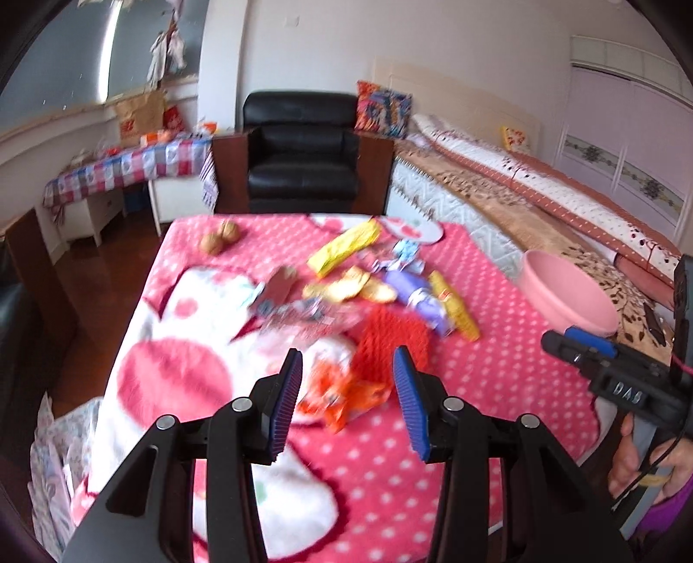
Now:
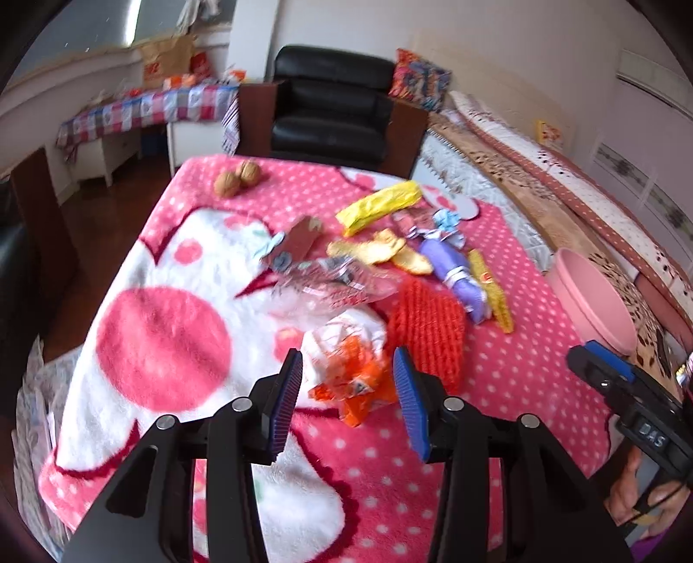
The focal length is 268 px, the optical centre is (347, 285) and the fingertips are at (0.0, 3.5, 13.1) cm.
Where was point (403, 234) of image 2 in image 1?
[368, 270]
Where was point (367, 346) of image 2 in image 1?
[335, 368]
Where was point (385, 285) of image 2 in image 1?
[350, 316]
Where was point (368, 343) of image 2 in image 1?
[336, 365]
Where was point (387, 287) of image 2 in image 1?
[352, 318]
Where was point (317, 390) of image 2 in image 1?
[303, 405]
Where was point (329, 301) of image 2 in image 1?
[304, 335]
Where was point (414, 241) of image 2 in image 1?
[378, 273]
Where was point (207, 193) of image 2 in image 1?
[195, 253]
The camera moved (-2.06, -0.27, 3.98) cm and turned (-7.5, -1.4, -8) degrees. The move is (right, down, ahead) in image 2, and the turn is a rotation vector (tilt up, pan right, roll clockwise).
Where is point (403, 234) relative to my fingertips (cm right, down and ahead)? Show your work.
In image 1: (368, 270)
Lens distortion: too large to triangulate
Depth by eye ≈ 28.0 cm
Right of the camera ≈ 6.0 cm
Down from the camera ≈ -5.4 cm
Offset = (right, down, depth) - fingertips = (6.0, -5.4, 28.0) - (0.0, 3.5, 13.1) = (6.0, -8.9, 14.9) cm
Would the fingertips close on that exact spot? no
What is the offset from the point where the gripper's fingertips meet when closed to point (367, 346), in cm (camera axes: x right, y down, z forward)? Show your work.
In image 1: (335, 368)
Lens distortion: small
With the camera's turn undone = (335, 368) rotated by (7.5, 1.4, 8) degrees = (333, 329)
Disparity in x = 333 - 367 = -34 px
Pixels from centre = 333 - 347 = -14 px
Depth = (focal length × move right - pixels from centre × move ahead) / disparity = (268 × (-2.06) - (-14) × 3.98) / (-34) = (-552.08 - (-55.72)) / (-34) = -496.36 / (-34) = 14.6 cm
Right of the camera = (x - centre x) × depth / focal length = (367 - 347) × 14.6 / 268 = 1.1 cm
Down from the camera = (y - centre y) × depth / focal length = (346 - 285) × 14.6 / 268 = 3.3 cm
Offset = (right, down, depth) - fingertips = (1.1, 3.3, 14.6) - (0.0, 3.5, 13.1) = (1.1, -0.2, 1.5) cm
Would the fingertips close on that exact spot? maybe
